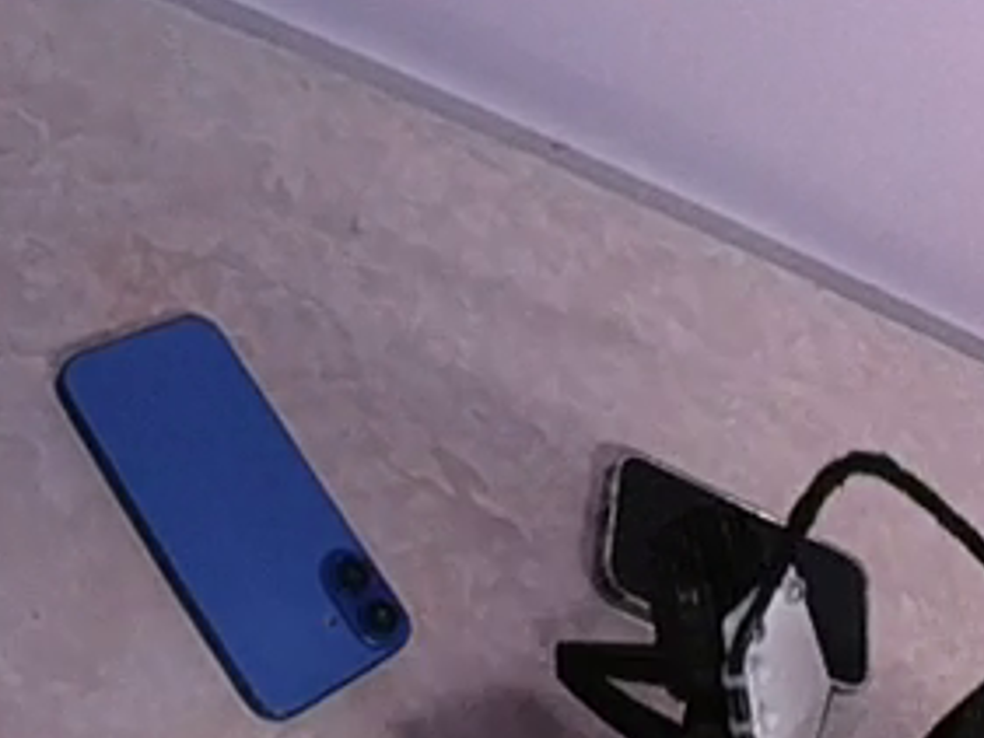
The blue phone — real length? Around 14.5 cm long.
